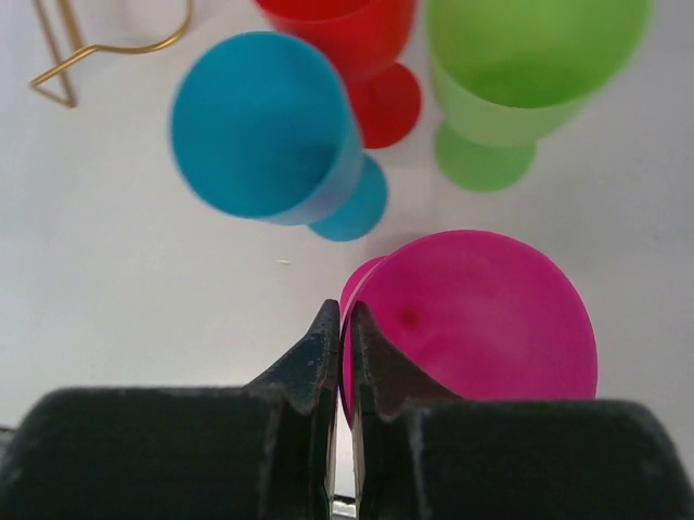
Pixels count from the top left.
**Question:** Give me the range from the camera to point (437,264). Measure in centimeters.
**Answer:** 15 centimeters.

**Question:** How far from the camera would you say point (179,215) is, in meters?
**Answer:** 0.37 meters.

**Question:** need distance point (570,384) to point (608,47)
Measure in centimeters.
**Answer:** 13 centimeters.

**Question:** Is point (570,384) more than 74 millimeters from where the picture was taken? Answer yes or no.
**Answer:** Yes.

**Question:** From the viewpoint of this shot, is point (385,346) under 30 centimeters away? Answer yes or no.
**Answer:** Yes.

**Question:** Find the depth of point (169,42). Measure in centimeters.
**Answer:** 38 centimeters.

